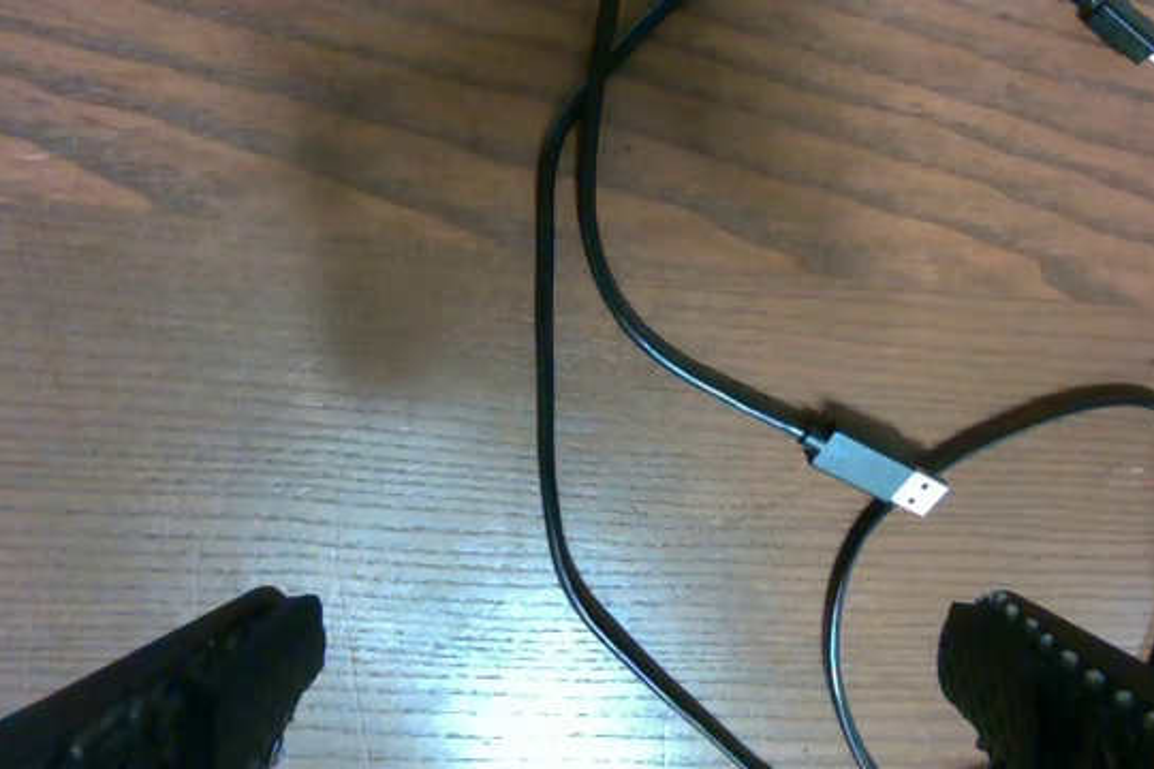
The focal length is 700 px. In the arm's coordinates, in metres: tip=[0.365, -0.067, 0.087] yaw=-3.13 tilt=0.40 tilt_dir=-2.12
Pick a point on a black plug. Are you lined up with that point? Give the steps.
Black plug: pixel (1140, 35)
Where the gripper would land: (553, 470)
Gap right in the picture ≈ 0.165 m
Gap up in the picture ≈ 0.122 m
Picture right, in the arm's axes = (cos(yaw), sin(yaw)) = (cos(-3.13), sin(-3.13)) = (-1.000, -0.012)
Picture up, in the arm's axes = (-sin(yaw), cos(yaw)) = (0.012, -1.000)
Move = gap right · picture right + gap up · picture up = 0.165 · (-1.000, -0.012) + 0.122 · (0.012, -1.000) = (-0.164, -0.124) m
Target = tip + move = (0.365, -0.067) + (-0.164, -0.124) = (0.201, -0.191) m
Length of the move = √((-0.164)² + (-0.124)²) = 0.206 m
Lined up (within 0.02 m)? 0.206 ≥ 0.02, so no
